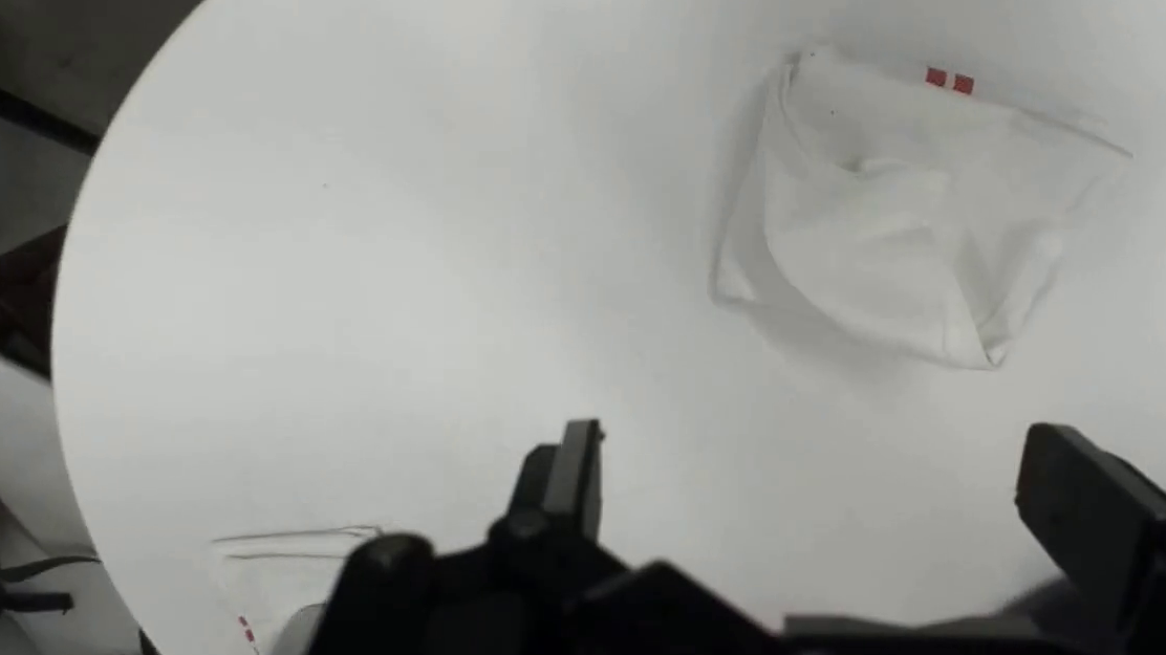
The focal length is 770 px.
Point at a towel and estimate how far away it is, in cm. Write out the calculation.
Pixel: (920, 189)
Endpoints: (752, 164), (1062, 251)
Span in the image = √((1062 − 752)² + (251 − 164)²) = 322 px
True span ≈ 17.8 cm
Distance from the camera = focal length × true span / span in the image = 770 × 17.8 / 322 = 42.6 cm
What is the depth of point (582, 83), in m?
0.418
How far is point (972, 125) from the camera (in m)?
0.405
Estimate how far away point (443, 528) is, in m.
0.566
